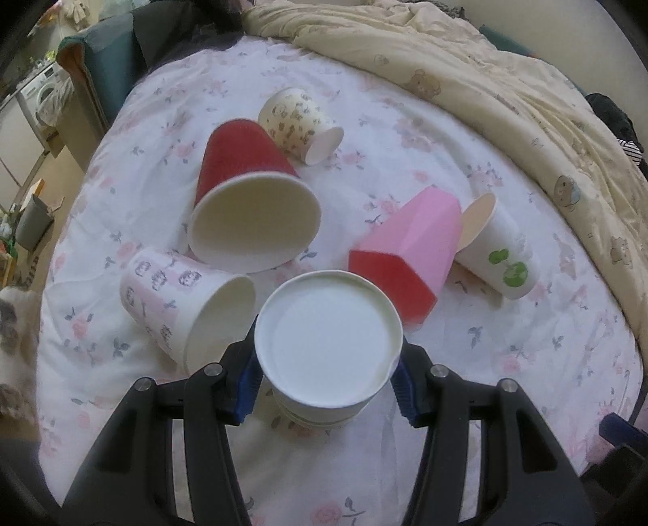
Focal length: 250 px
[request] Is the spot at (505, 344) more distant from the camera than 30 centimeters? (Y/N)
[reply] N
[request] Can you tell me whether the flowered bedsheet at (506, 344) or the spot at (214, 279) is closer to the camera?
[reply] the spot at (214, 279)
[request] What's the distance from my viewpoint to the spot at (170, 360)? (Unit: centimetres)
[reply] roughly 14.2 centimeters
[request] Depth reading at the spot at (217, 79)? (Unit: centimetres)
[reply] roughly 32.1 centimeters
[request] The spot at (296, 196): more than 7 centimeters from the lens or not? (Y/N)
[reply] Y
